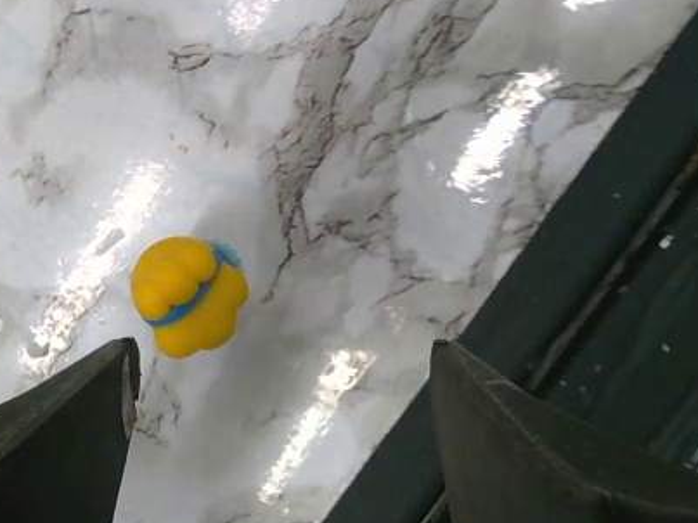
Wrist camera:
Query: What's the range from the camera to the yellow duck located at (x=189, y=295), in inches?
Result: Close to 6.7 inches.
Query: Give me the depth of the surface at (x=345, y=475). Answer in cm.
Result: That's 23.5 centimetres.
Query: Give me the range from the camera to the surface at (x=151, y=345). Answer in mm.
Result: Approximately 222 millimetres.
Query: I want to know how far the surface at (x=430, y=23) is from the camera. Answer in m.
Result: 0.216 metres from the camera.
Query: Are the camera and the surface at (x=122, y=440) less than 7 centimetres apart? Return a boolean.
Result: False
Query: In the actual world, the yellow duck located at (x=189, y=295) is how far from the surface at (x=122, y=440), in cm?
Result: Estimated: 4.4 centimetres.
